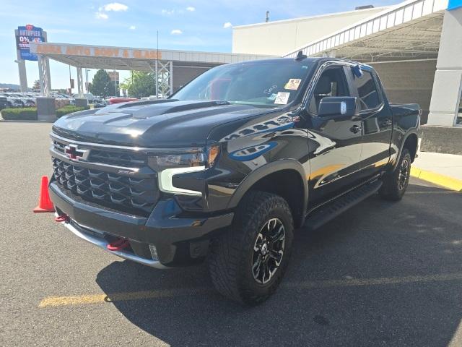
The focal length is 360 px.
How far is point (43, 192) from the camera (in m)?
3.428
